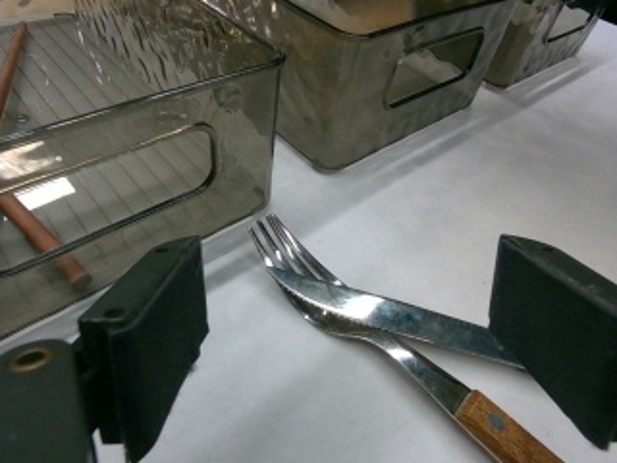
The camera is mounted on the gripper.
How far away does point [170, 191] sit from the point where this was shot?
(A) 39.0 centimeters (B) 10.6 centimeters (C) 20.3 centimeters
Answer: C
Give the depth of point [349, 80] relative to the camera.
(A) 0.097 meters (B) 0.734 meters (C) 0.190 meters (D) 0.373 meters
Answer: C
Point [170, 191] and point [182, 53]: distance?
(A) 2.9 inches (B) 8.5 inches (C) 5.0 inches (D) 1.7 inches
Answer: A
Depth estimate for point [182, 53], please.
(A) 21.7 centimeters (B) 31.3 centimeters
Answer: A
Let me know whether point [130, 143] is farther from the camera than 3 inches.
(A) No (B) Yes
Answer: B
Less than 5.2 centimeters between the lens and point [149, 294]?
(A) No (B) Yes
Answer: A
